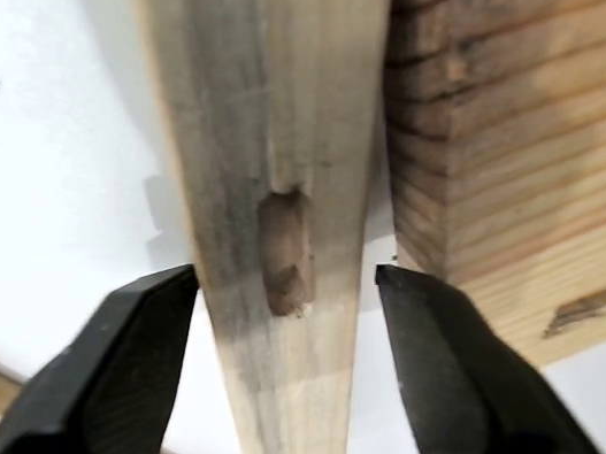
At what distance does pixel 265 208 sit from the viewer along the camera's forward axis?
77mm

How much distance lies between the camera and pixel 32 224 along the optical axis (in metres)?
0.09

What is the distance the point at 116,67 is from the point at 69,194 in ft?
0.11

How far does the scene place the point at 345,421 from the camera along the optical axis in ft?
0.43

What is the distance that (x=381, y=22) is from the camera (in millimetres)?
64

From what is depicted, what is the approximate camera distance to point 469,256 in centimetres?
9.6

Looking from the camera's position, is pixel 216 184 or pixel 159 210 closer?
pixel 216 184

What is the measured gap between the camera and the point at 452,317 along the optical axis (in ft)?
0.22

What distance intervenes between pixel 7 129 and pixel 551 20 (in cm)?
11.3

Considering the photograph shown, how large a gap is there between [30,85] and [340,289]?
0.09 meters

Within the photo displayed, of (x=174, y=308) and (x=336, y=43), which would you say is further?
(x=174, y=308)

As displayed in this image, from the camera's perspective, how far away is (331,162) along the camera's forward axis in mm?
76

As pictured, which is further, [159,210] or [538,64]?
[159,210]

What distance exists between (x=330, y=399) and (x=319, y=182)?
0.09 meters

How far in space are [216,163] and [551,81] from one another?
0.07 meters

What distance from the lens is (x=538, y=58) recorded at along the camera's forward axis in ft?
0.23

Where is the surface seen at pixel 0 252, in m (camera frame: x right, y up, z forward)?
(-0.079, -0.007, 0.090)

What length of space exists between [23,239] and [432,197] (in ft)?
0.35

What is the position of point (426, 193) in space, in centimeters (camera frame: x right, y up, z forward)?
(3.2, 0.8, 9.2)

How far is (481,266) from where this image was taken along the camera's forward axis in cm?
9.9

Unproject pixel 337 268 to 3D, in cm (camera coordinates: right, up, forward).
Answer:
(0.9, -1.1, 9.1)
